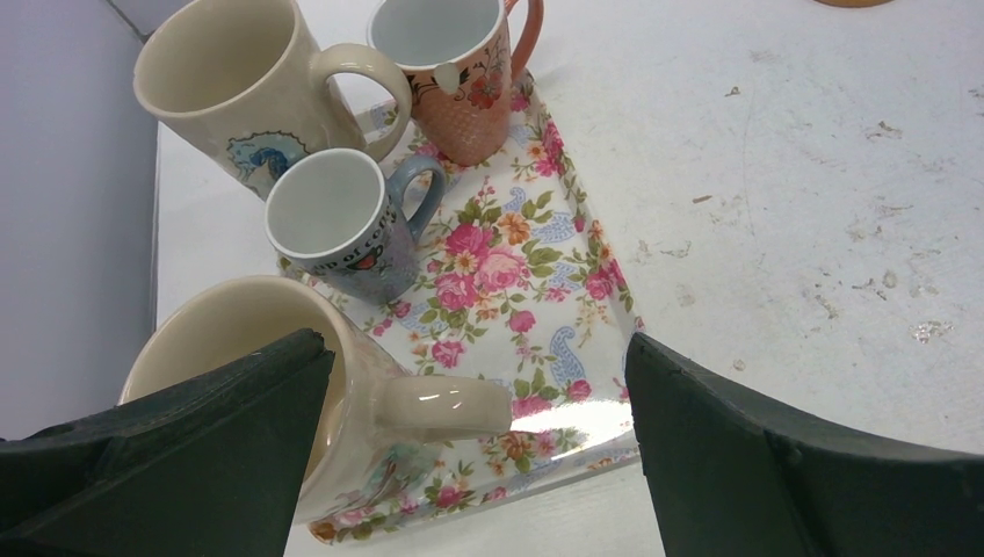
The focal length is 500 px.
After mirroring the image left-to-right, is the small grey cup at (331,215) on the right or left side? Right.
Always grabbing the rightmost remaining item in view, which of the salmon-pink cup at (470,105) or the large cream cup at (221,331) gets picked second? The large cream cup.
Which of the large cream cup at (221,331) or the salmon-pink cup at (470,105) would a right-to-left scan of the image pass over first? The salmon-pink cup.
In OpenGL-style texture coordinates with v = 0 at the bottom of the image, which has the smaller v, the large cream cup at (221,331) or the salmon-pink cup at (470,105)? The large cream cup.
